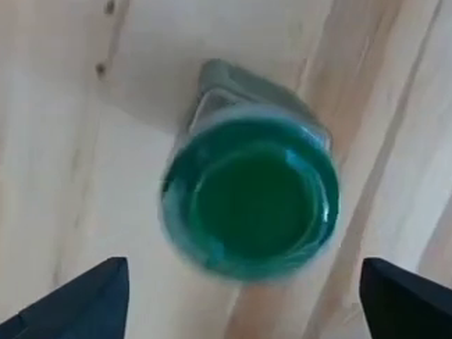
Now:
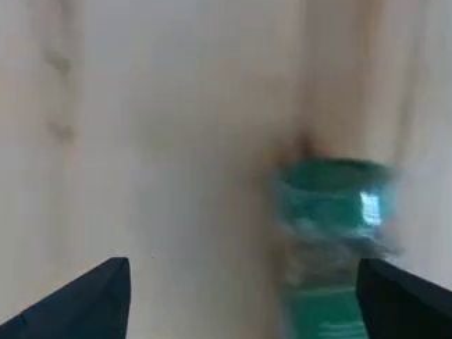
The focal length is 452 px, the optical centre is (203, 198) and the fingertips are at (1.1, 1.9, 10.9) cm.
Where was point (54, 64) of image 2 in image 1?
[106, 5]
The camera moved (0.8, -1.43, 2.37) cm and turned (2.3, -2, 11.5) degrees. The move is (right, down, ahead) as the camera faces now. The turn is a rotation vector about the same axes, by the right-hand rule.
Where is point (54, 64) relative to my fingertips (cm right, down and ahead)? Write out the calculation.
In image 1: (106, 5)
Lens distortion: small
With the camera's turn undone = (106, 5) rotated by (-2.3, 2, -11.5) degrees = (90, 48)
Parallax in x = 90 − 54 = 36 px
Pixels from centre = 90 − 203 = -113 px
Depth = (focal length × move right − pixels from centre × move ahead) / parallax = (452 × 0.8 − (-113) × 2.37) / 36 = (361.6 − (-267.81)) / 36 = 629.41 / 36 = 17.5 cm
Right of the camera = (x − centre x) × depth / focal length = (54 − 203) × 17.5 / 452 = -5.8 cm
Down from the camera = (y − centre y) × depth / focal length = (64 − 198) × 17.5 / 452 = -5.2 cm
From the fingertips = (right, down, depth) − fingertips = (-5.8, -5.2, 17.5) − (1.1, 1.9, 10.9) = (-6.9, -7.1, 6.6) cm
Would closing now pinch that exact spot? no
